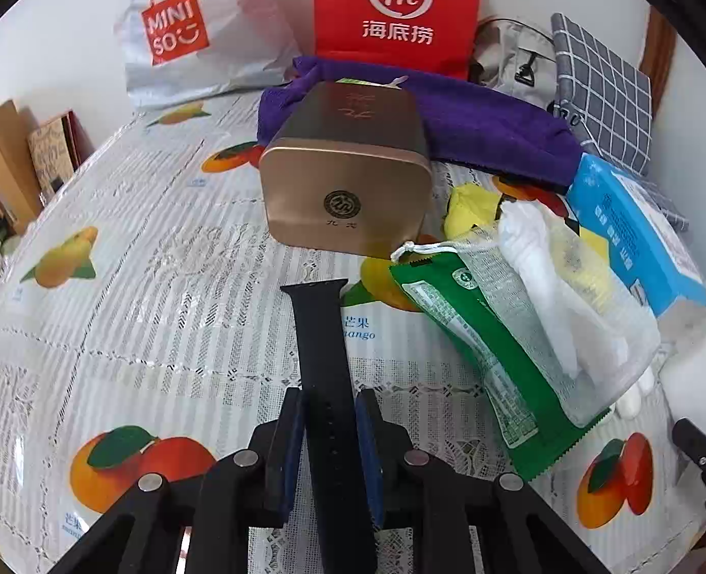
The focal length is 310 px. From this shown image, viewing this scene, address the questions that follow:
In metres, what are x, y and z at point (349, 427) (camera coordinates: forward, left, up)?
(0.115, 0.001, -0.055)

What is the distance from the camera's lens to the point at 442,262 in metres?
0.169

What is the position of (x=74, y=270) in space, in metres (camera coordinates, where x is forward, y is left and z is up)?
(0.154, 0.192, 0.018)

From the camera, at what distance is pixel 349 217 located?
0.155 m

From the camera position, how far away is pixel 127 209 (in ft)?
0.634

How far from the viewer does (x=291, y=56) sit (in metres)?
0.347

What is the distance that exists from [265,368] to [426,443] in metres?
0.076

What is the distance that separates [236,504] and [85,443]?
0.110 metres

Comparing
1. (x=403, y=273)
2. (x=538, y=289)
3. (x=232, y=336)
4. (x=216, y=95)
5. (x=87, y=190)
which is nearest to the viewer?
(x=538, y=289)

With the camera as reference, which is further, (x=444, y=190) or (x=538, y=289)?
(x=444, y=190)

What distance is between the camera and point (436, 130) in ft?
0.750

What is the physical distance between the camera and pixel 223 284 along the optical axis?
155 millimetres

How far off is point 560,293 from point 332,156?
11.4 centimetres

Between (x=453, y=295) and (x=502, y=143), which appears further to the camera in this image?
(x=502, y=143)

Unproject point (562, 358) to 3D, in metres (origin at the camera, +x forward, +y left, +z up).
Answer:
(0.100, -0.082, -0.025)

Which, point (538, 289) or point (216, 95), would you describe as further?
point (216, 95)

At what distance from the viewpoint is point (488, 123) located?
1.088 ft

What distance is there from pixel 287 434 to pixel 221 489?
0.029m

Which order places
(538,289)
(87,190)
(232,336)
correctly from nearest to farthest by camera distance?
(538,289) < (232,336) < (87,190)

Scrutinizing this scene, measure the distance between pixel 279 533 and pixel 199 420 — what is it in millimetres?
58

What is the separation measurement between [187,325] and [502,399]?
14.7 cm

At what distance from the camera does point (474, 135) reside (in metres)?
0.227

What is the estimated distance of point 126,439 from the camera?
9.9 centimetres
